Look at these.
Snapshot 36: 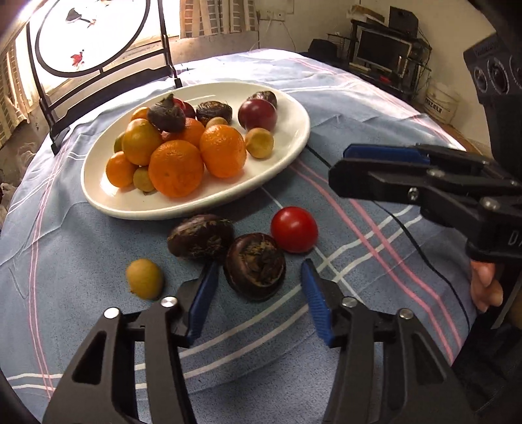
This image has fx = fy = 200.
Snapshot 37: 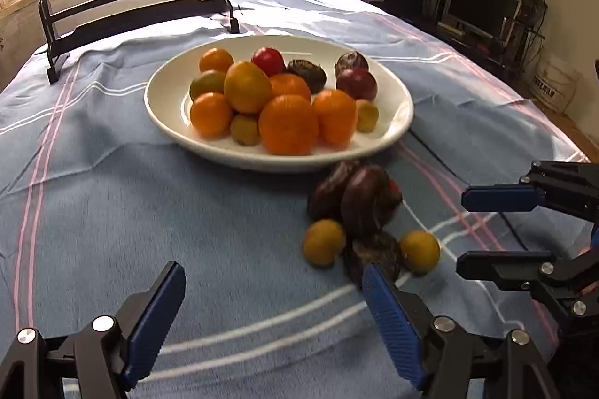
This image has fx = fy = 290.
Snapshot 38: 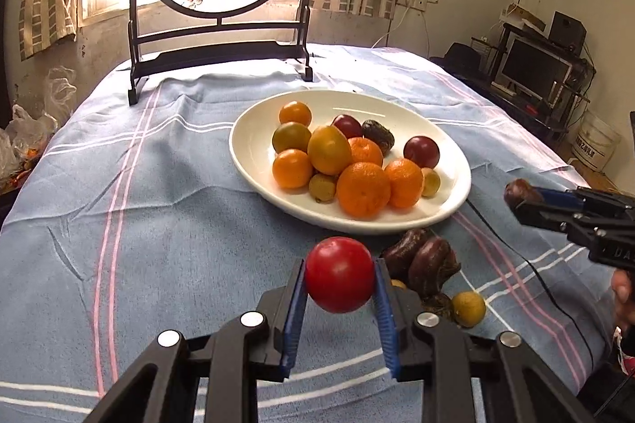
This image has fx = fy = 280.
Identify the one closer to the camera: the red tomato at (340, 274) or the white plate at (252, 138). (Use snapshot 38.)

Should be the red tomato.

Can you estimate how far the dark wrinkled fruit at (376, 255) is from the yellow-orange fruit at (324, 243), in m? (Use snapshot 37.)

The distance is about 0.030 m.

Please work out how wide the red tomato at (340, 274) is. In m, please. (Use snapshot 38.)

I'd put it at 0.028 m.

